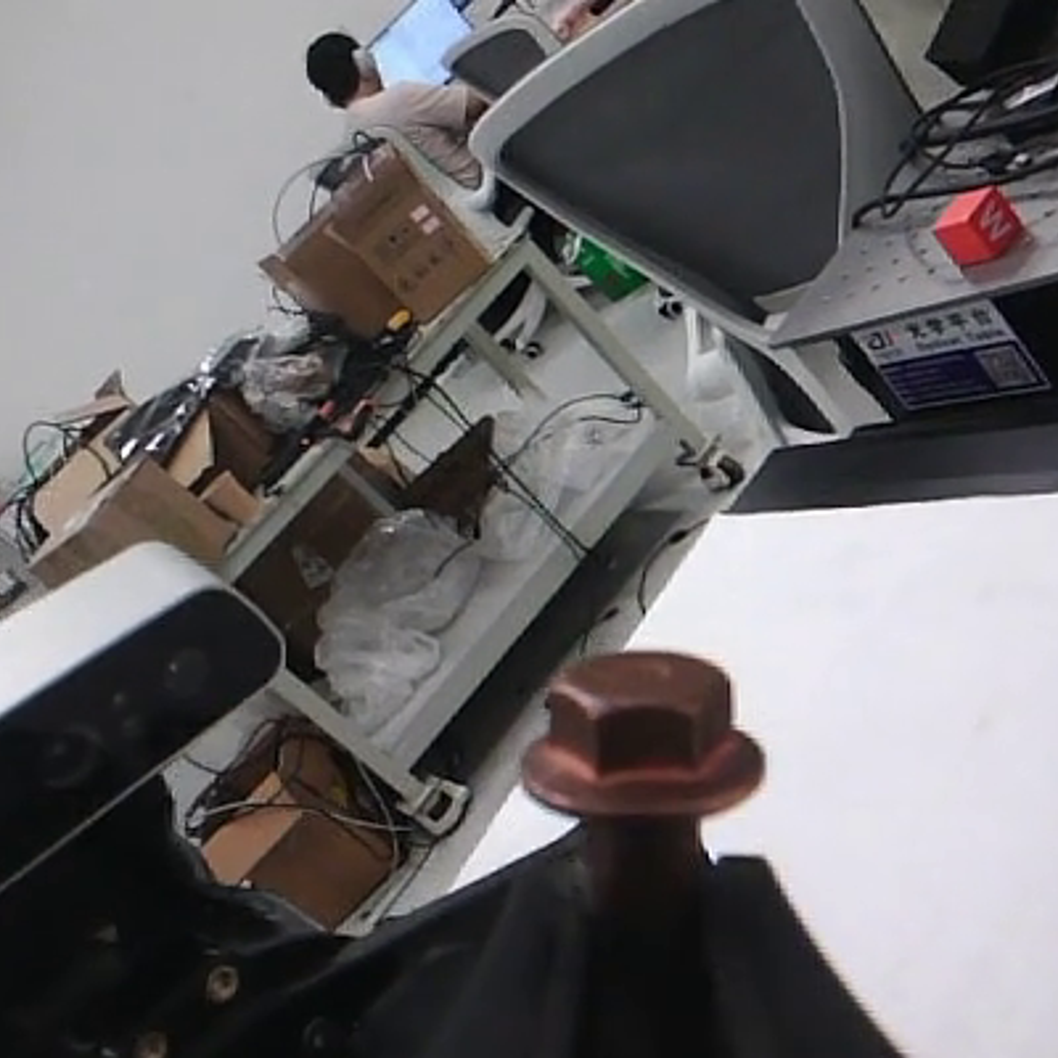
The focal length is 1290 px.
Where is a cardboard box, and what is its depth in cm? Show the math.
Position in the image: (286, 847)
Edges: (250, 794), (372, 892)
Apparent span = sqrt((372 - 250)**2 + (892 - 794)**2) = 156 px
Real span ~ 33.1 cm
Distance from the camera = focal length * real span / apparent span = 1290 * 33.1 / 156 = 273.7 cm
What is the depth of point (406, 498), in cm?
313.5
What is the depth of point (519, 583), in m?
2.812
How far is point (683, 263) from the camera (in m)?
1.475
